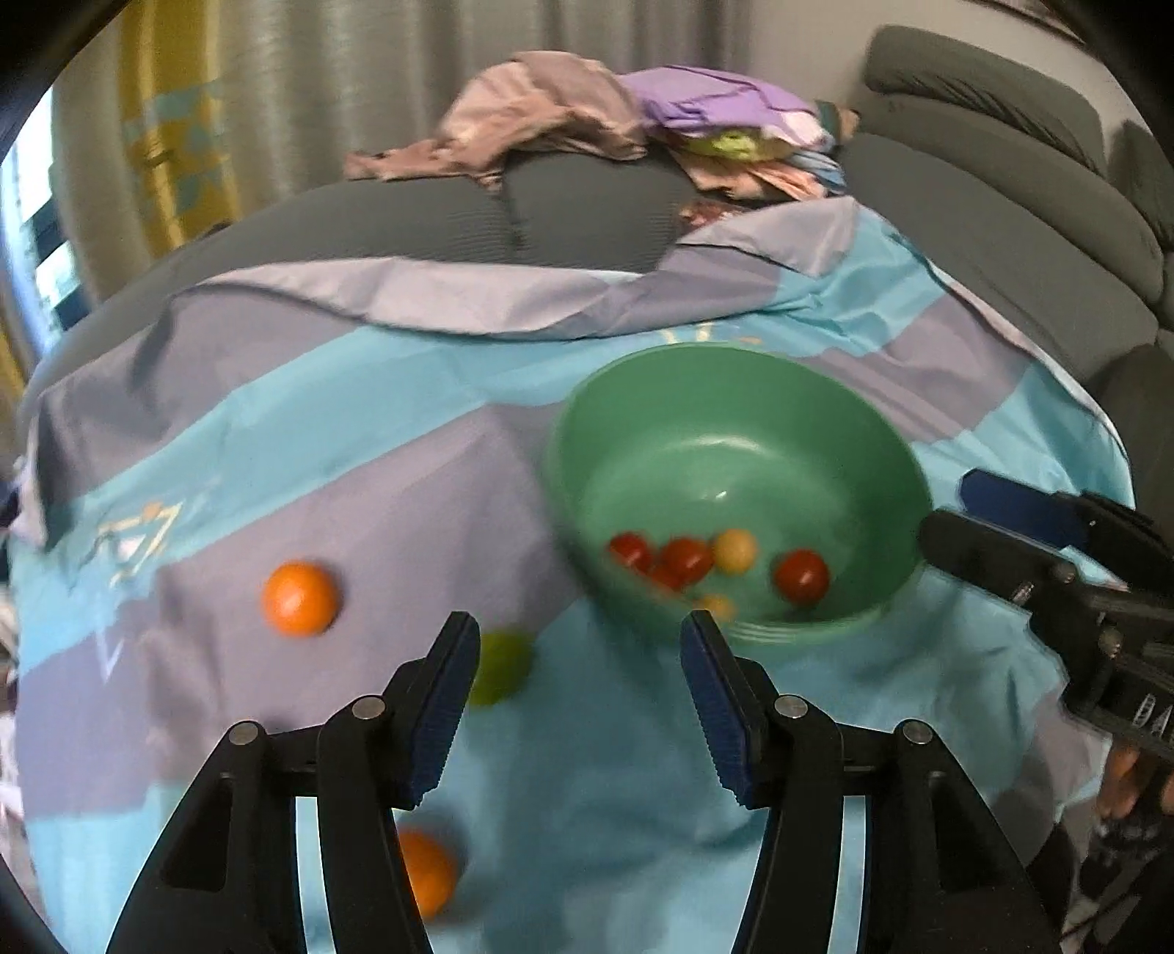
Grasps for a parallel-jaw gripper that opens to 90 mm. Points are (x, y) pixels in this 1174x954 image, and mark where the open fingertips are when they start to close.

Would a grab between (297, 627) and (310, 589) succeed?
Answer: No

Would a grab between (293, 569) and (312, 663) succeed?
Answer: Yes

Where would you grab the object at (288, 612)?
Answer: [[286, 660], [321, 560]]

